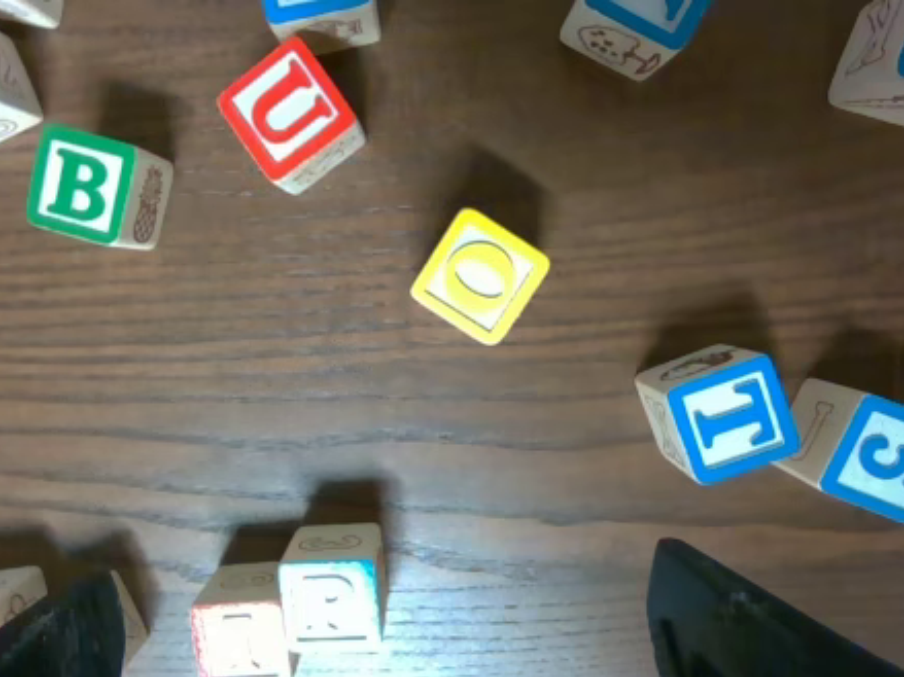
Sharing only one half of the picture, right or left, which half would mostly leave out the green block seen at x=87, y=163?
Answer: Right.
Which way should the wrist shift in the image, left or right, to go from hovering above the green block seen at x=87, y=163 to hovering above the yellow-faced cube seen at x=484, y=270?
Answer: Right.
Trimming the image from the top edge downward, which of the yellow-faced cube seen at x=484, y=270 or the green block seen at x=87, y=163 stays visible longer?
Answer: The yellow-faced cube.
